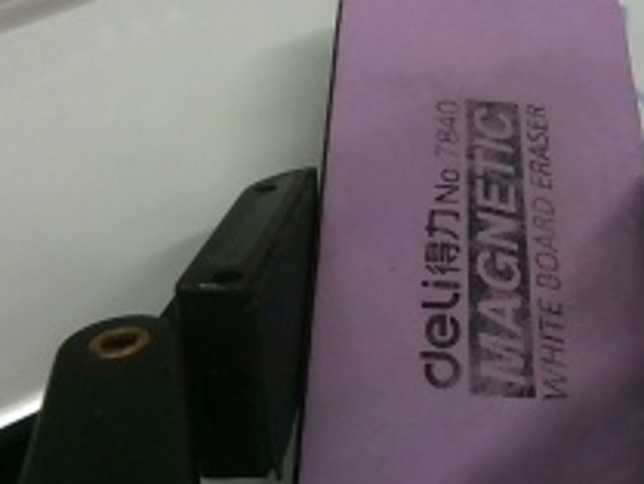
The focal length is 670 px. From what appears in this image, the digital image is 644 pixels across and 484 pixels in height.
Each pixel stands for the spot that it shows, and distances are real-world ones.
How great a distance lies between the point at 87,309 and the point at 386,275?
0.064 metres

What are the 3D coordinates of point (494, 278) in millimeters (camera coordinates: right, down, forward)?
(22, 5, 83)

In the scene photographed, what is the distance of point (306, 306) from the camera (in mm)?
86

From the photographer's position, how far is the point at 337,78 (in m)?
0.096

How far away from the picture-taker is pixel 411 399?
0.079 meters

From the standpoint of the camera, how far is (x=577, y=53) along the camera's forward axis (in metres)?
0.096

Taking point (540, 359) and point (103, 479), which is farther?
point (540, 359)

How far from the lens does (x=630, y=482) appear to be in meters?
0.073

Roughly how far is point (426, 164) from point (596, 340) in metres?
0.032

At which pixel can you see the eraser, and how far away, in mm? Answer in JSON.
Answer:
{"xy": [479, 275], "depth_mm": 83}

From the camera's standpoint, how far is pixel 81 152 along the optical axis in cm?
13.8

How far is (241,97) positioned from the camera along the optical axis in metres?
0.142

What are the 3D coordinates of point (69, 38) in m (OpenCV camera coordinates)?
(-0.053, -0.044, 0.149)

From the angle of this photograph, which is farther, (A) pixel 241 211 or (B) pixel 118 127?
(B) pixel 118 127

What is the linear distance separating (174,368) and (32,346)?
0.067m

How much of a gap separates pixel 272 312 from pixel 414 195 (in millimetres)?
26

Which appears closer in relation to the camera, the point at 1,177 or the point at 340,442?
the point at 340,442

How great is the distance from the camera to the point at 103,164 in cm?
13.6
